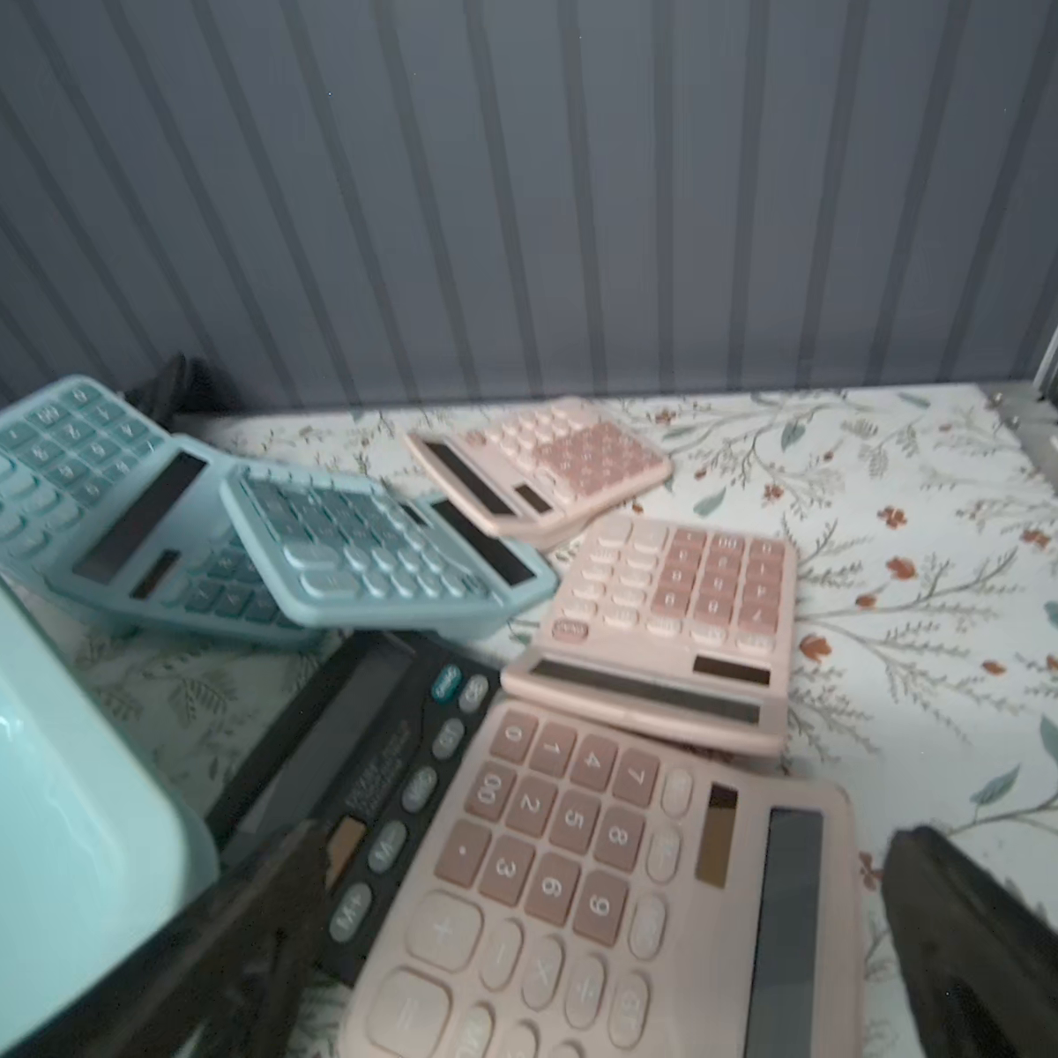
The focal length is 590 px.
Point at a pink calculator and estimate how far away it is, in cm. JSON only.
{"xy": [569, 851], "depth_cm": 21.5}
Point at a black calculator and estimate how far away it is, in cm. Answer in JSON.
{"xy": [376, 733], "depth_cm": 26.1}
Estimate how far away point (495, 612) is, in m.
0.310
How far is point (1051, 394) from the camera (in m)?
0.454
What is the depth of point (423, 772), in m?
0.250
